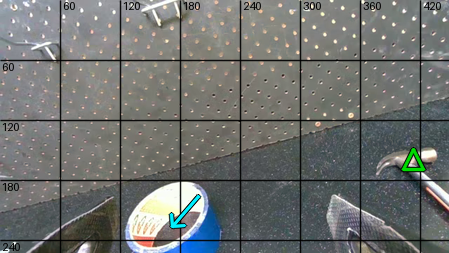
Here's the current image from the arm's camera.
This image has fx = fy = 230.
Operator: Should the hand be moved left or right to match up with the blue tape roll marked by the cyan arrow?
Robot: Relative to the end effector, the blue tape roll marked by the cyan arrow falls on the left.
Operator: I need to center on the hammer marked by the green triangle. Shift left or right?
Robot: The side of the gripper that the hammer marked by the green triangle is on is the right.
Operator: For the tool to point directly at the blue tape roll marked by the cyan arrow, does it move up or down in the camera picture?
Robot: The gripper, to aim squarely at the blue tape roll marked by the cyan arrow, must move in the image down.
